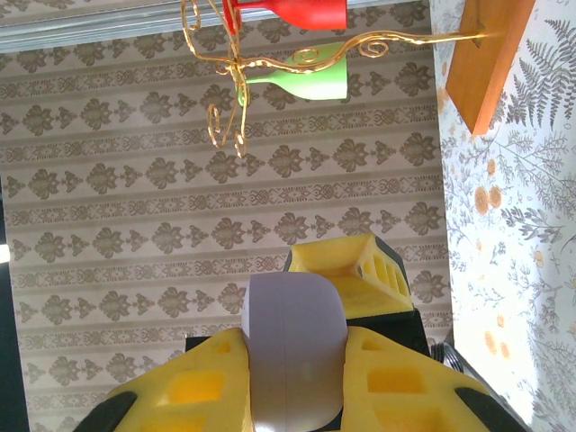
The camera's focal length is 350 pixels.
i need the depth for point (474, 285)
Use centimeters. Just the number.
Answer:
53.6
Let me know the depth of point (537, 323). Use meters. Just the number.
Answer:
0.380
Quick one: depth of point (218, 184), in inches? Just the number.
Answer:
29.7
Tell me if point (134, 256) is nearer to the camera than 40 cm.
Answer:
No
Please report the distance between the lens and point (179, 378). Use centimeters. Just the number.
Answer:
7.1
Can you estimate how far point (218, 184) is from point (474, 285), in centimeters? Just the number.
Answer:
51.8
